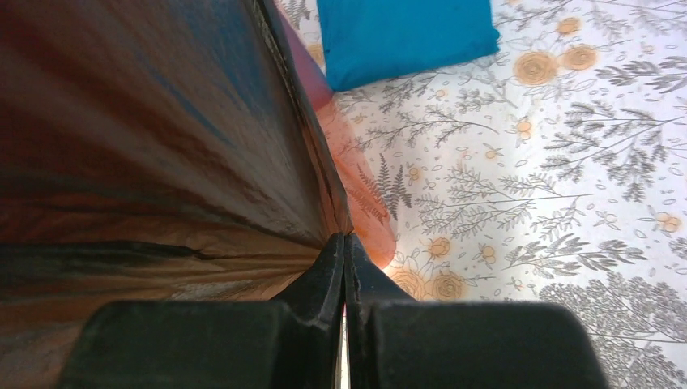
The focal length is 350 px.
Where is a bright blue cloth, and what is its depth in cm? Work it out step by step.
Pixel: (390, 38)
Edges: (323, 45), (497, 45)
Span in the image = 497 - 323 = 174 px
True span ≈ 20.6 cm
Distance = focal length × true span / span in the image = 350 × 20.6 / 174 = 41.4 cm
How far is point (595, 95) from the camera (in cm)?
33.4
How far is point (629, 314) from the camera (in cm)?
28.4
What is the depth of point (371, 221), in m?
0.352
